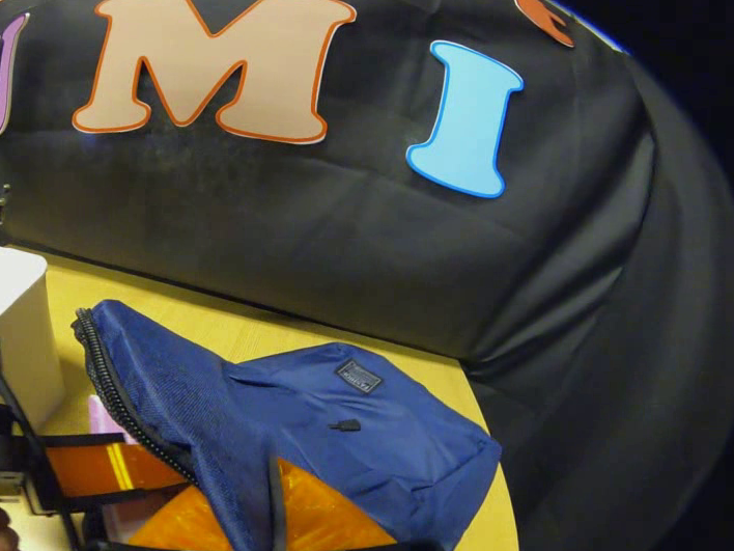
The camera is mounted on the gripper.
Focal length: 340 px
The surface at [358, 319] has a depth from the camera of 59.5 cm.
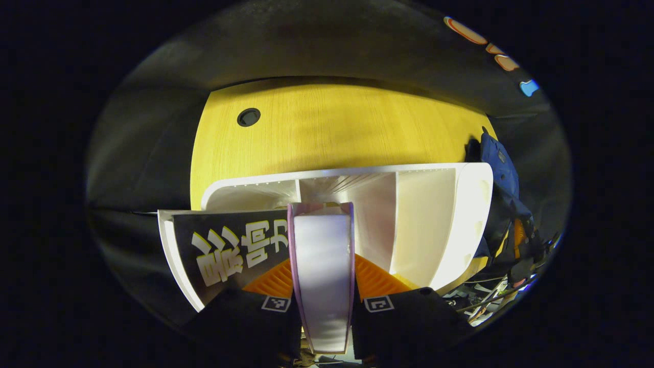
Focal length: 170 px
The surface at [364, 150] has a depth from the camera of 33.8 cm.
